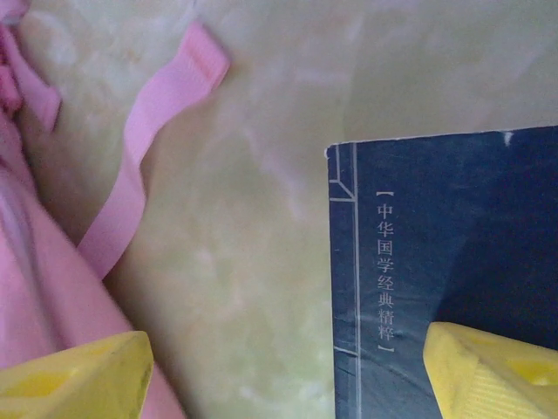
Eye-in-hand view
A person stands in front of the camera, facing it. Which of their hands, left or right, is nearer to the dark blue book seen at (452,263)?
(A) left
(B) right
=> (A) left
In a camera coordinate system whose z axis points into the scene, would the loose pink strap seen at (133,155) sit at a lower z than the dark blue book seen at (452,263)?
(A) yes
(B) no
=> (B) no
If a scanner swept across the photo starting from its right edge, which would it reach first, the loose pink strap seen at (133,155) or the dark blue book seen at (452,263)?
(A) the loose pink strap
(B) the dark blue book
=> (B) the dark blue book
After a top-bottom mirror of this image, would the loose pink strap seen at (133,155) sit in the right or left half?
(A) left
(B) right
=> (A) left
